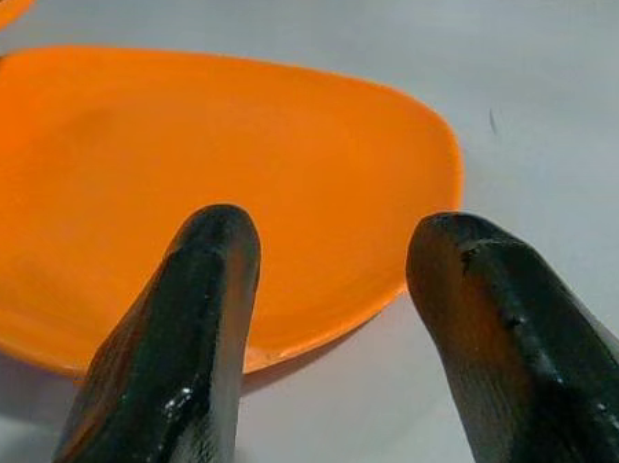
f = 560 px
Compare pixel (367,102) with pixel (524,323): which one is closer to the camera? pixel (524,323)
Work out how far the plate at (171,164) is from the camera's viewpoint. about 9.2 inches
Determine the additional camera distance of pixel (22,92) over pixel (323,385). about 3.8 inches
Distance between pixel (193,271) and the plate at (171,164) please about 6.6 inches
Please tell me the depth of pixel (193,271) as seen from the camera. about 3.0 inches
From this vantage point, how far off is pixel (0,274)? about 6.4 inches
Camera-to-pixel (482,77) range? about 14.3 inches
